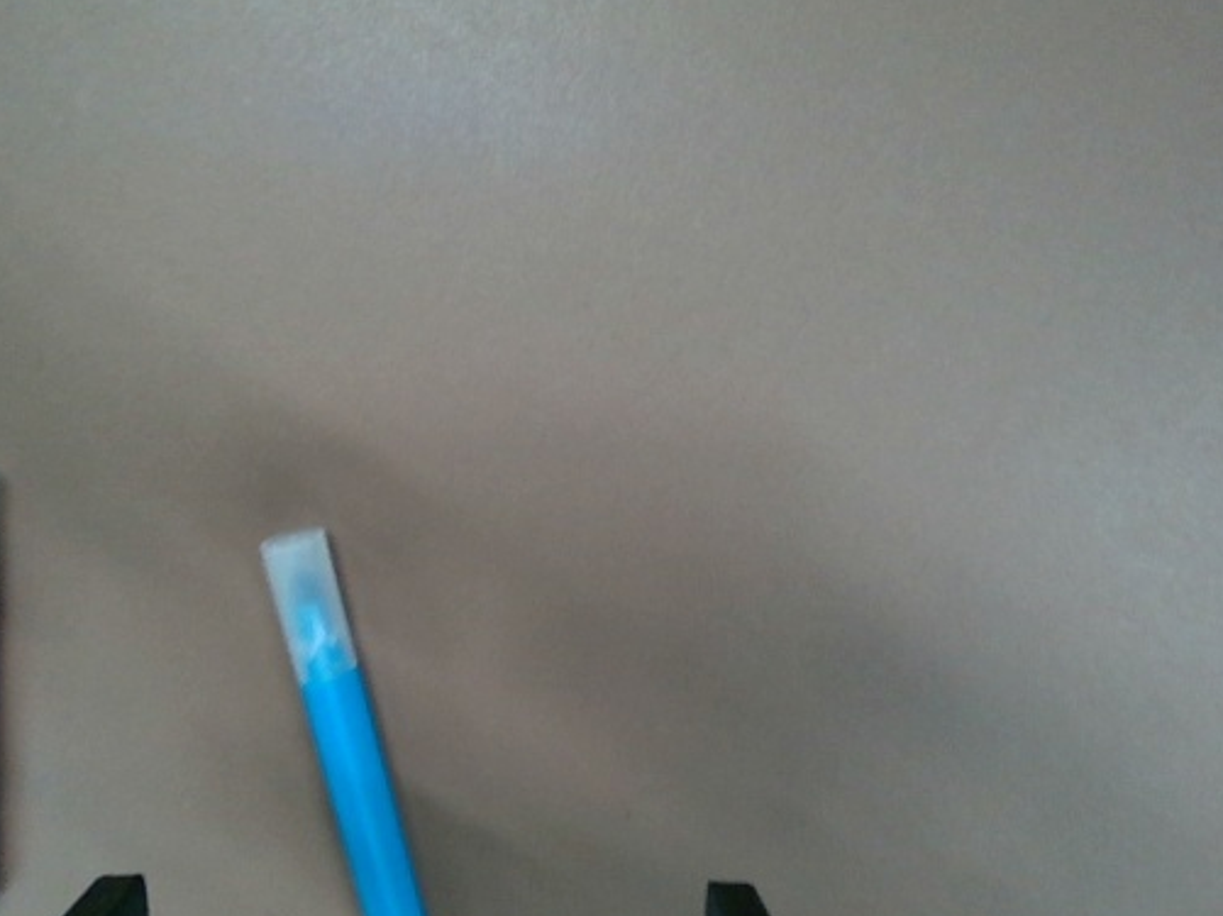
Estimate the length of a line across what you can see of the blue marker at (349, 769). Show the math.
Real span ≈ 1.5 cm
Opposite edges: (326, 775), (385, 760)
Apparent span = sqrt((385 - 326)^2 + (775 - 760)^2) = 61 px
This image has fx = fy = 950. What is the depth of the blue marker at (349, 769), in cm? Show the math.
Distance = focal length * real span / apparent span = 950 * 1.5 / 61 = 23.4 cm
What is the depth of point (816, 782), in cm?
24.1
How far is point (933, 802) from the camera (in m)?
0.240
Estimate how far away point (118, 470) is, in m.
0.229
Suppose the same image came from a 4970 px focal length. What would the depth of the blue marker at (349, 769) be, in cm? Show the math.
Distance = focal length * real span / apparent span = 4970 * 1.5 / 61 = 122.2 cm
